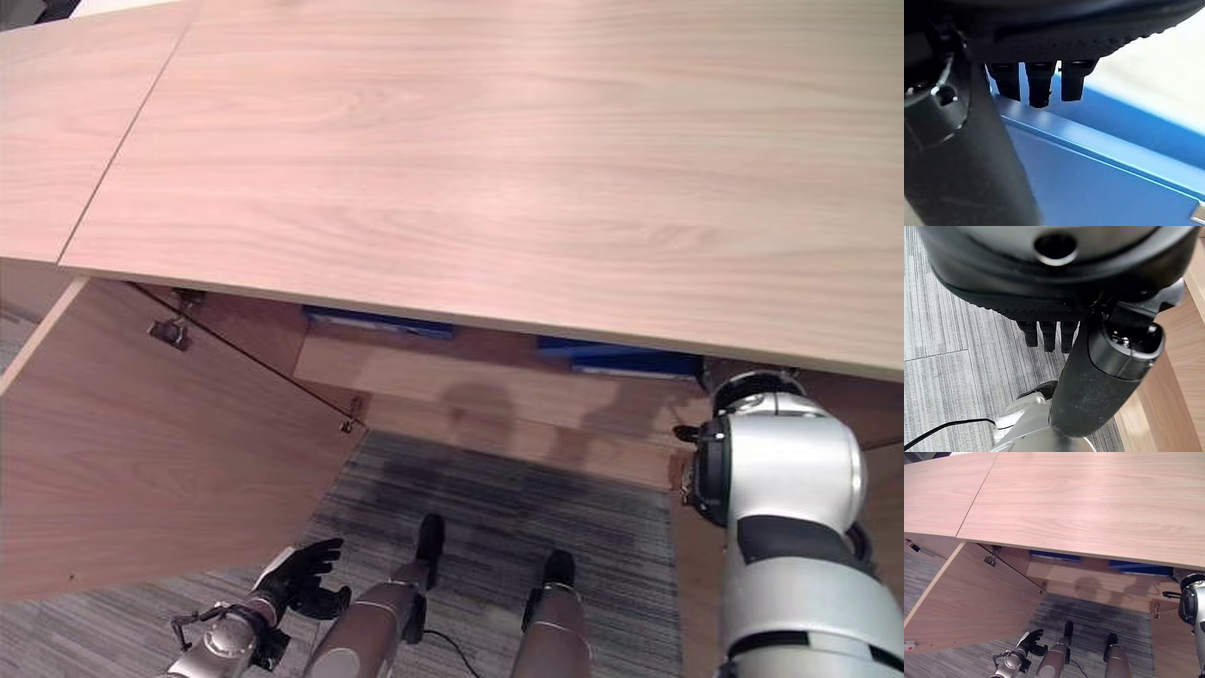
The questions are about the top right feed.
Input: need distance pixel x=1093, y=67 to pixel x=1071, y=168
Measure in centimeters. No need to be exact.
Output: About 5 cm, straight-line.
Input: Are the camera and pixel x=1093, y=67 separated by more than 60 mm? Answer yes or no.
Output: Yes.
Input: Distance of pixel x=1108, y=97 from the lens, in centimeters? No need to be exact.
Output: That's 19 cm.
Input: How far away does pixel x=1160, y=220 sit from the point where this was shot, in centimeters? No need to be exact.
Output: Estimated at 13 cm.
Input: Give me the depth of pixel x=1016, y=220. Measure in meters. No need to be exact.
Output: The depth is 0.08 m.
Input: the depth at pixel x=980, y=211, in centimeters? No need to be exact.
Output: Pixel x=980, y=211 sits about 7 cm away.
